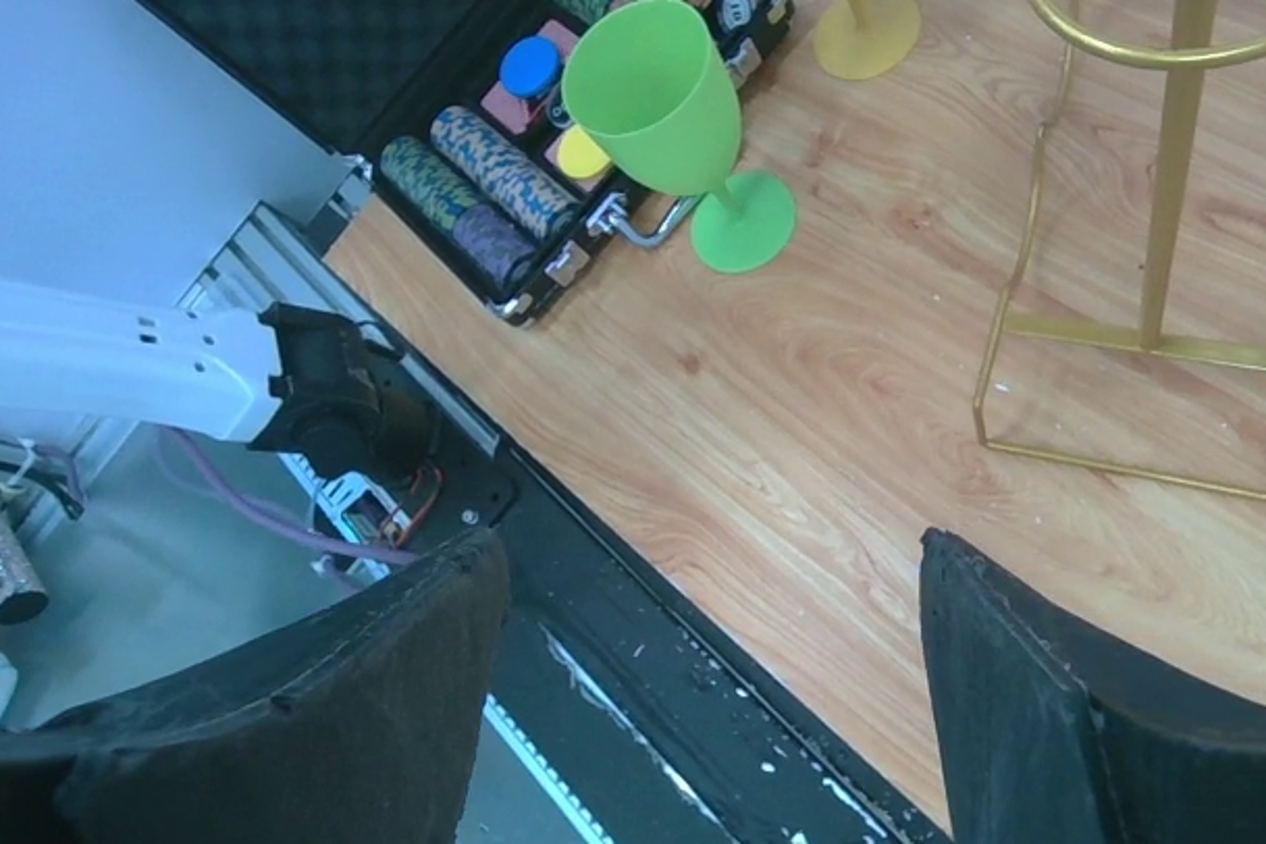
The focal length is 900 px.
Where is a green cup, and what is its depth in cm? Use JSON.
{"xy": [689, 107], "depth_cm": 44.0}
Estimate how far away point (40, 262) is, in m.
0.68
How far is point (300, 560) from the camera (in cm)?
65.7
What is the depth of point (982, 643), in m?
0.10
